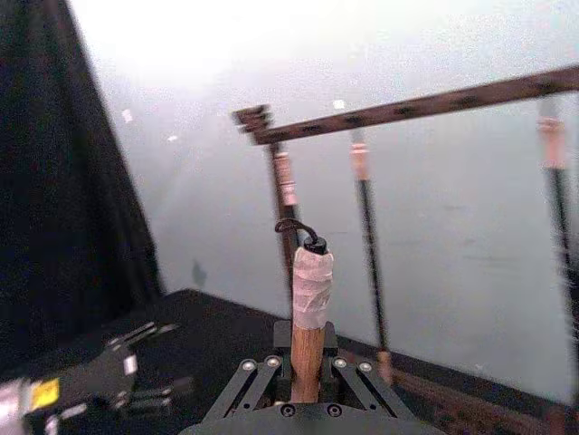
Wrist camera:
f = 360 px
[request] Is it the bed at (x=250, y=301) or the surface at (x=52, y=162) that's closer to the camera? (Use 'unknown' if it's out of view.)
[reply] unknown
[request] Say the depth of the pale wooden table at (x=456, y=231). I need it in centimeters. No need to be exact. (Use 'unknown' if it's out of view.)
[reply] unknown
